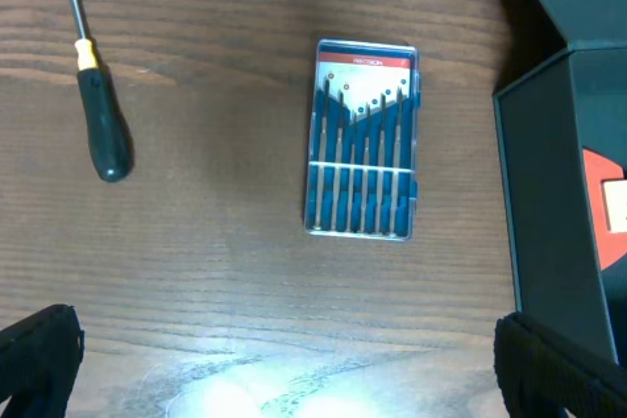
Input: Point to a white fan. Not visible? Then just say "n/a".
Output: n/a
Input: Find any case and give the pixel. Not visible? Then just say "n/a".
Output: [364, 140]
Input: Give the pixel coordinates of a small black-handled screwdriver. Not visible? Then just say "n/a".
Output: [98, 90]
